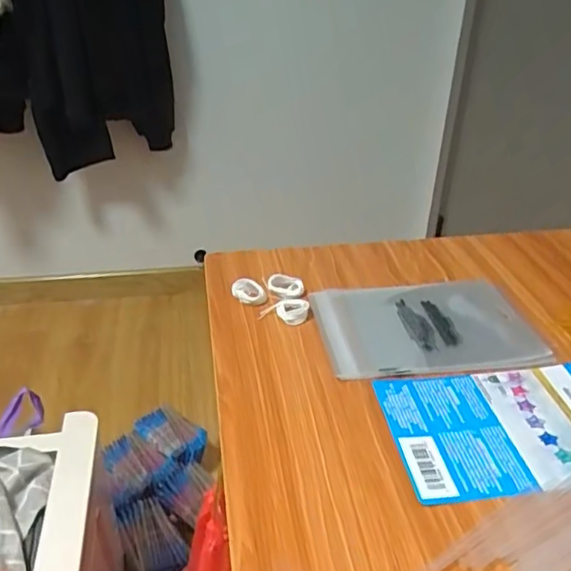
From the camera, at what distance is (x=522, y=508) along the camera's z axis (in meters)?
0.360

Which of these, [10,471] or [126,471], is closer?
[10,471]

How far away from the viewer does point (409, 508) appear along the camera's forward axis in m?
0.365

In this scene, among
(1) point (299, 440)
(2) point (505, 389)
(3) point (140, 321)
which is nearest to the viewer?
(1) point (299, 440)

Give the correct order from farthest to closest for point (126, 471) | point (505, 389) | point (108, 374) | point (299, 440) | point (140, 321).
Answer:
point (140, 321), point (108, 374), point (126, 471), point (505, 389), point (299, 440)

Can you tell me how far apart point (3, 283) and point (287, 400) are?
1.682 meters

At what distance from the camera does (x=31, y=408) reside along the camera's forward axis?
1048 millimetres

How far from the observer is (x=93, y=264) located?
1.894 meters

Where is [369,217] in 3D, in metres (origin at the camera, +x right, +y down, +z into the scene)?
(0.286, -0.232, 1.971)

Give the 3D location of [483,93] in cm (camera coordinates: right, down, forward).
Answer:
(44.9, -43.7, 131.7)

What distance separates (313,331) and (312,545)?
0.215m

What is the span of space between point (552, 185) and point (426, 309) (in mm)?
724

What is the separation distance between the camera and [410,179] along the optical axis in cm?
182.0

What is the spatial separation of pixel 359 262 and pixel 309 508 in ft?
1.112

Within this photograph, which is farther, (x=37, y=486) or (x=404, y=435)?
(x=37, y=486)

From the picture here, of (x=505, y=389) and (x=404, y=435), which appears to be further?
(x=505, y=389)

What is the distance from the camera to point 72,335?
170.6 centimetres

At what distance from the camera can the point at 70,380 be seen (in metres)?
1.636

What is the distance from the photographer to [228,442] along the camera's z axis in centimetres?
40.2

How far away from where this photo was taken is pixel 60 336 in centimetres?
169.6

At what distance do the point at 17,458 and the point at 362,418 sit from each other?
59.1 centimetres

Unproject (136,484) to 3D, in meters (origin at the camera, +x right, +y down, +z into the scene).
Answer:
(-0.300, 0.401, 1.167)

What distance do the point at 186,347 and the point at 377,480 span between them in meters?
1.330
